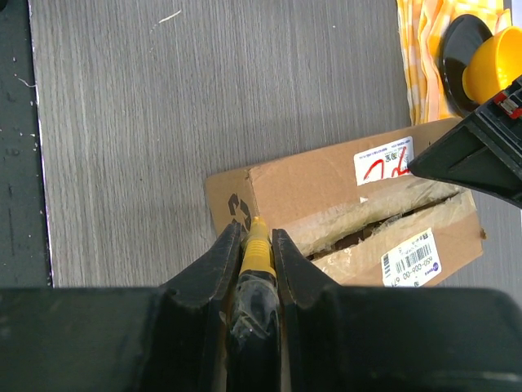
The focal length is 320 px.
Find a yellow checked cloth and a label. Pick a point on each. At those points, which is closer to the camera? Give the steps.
Yellow checked cloth: pixel (425, 20), depth ~ 39.8 cm
Label: pixel (381, 162), depth ~ 26.4 cm
Compare the depths: 26.4 < 39.8
Closer: label
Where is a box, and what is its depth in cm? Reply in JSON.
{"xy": [376, 224], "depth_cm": 26.3}
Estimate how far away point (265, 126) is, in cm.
31.6
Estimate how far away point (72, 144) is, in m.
0.238
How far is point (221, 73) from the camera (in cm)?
29.4
